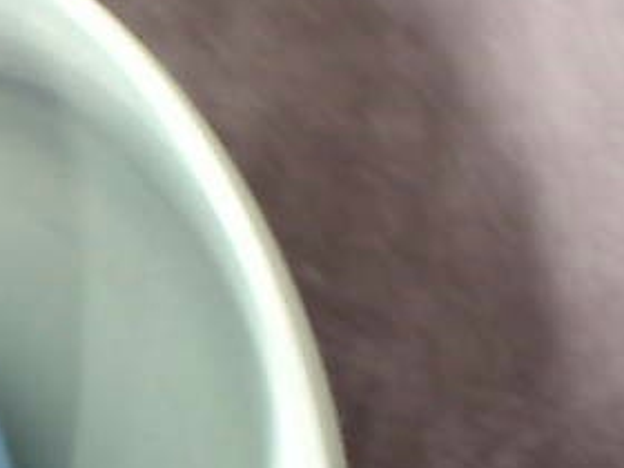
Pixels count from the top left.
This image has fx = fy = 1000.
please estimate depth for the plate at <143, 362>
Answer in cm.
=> 15.0 cm
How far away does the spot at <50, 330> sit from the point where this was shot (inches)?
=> 6.2 in
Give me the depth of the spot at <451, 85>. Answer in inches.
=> 6.0 in
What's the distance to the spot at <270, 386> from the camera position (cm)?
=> 13.7 cm
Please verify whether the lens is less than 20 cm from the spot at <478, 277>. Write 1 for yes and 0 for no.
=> 1
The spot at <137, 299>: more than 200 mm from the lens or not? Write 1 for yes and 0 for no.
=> 0
